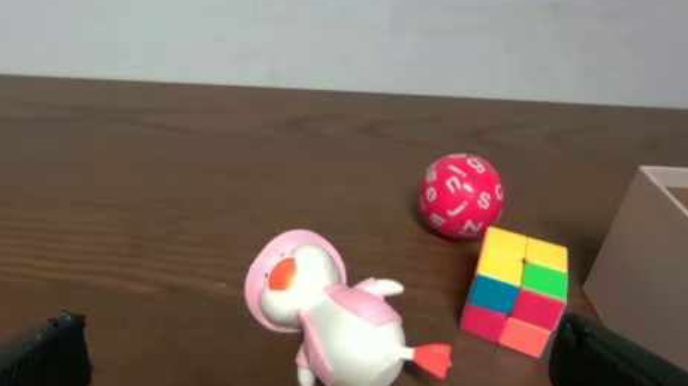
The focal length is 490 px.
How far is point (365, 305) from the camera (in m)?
0.254
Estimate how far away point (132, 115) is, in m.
0.532
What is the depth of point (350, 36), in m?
0.570
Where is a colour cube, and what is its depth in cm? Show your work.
Position in the image: (513, 308)
Edge pixels: (503, 344), (533, 239)
Size in the image = √((533 − 503)² + (344 − 239)²) = 109 px
True size ≈ 6.6 cm
Depth = focal length × true size ÷ size in the image = 490 × 6.6 ÷ 109 = 29.7 cm
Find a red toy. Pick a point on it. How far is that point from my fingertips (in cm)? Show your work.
Where the fingertips would meet: pixel (309, 340), depth ≈ 9.5 cm
Red toy: pixel (461, 192), depth ≈ 34.5 cm
Forward = object depth − fingertip depth = 34.5 − 9.5 = 25.0 cm
Right of the fingertips ≈ 10.5 cm
Down from the fingertips ≈ -1.7 cm
Distance = √(forward² + right² + down²) = √(25.0² + 10.5² + (-1.7)²) = 27.2 cm
